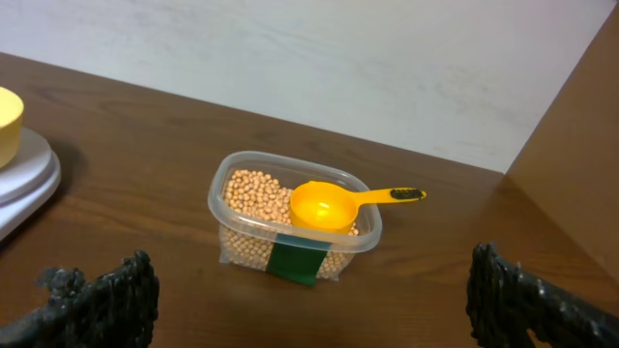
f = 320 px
TCP aim correction toward the pale yellow-green bowl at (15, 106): left by 25.3 centimetres, up by 1.1 centimetres
end effector tip to the white scale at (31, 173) distance: 30.7 centimetres
the pale yellow-green bowl distance along gripper axis: 19.5 centimetres
